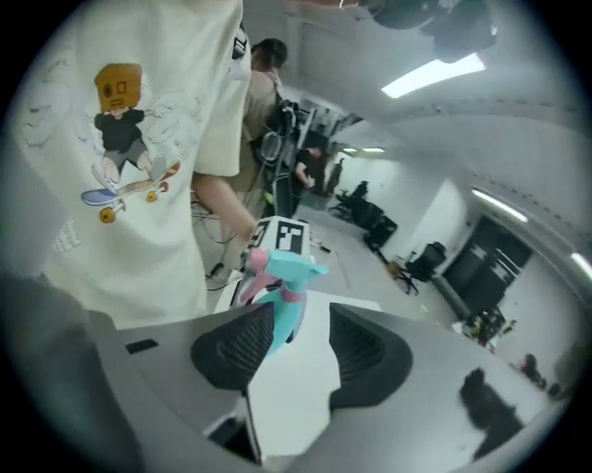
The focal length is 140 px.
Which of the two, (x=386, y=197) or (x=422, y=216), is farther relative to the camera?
(x=386, y=197)

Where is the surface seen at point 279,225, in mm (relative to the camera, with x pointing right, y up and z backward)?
(-30, 20, -217)

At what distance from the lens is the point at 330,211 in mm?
4068

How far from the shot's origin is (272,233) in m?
0.208

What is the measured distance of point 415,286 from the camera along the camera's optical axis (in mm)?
2486

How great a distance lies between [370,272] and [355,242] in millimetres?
1090

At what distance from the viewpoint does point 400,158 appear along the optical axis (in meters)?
3.191

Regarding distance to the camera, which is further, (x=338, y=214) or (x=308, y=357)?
(x=338, y=214)

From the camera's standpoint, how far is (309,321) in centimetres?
52.3

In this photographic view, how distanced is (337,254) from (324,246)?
12.01 inches

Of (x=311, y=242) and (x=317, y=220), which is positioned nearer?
(x=311, y=242)

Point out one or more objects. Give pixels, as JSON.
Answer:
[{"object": "bottle", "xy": [285, 280]}]

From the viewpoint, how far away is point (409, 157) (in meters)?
2.901

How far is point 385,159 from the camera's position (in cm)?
379.2

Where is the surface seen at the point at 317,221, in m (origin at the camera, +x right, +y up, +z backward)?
(0.487, 0.450, -3.618)

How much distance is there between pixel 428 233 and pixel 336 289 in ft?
8.768

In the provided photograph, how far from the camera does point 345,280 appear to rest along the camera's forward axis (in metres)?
2.130

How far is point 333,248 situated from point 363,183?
8.157 feet
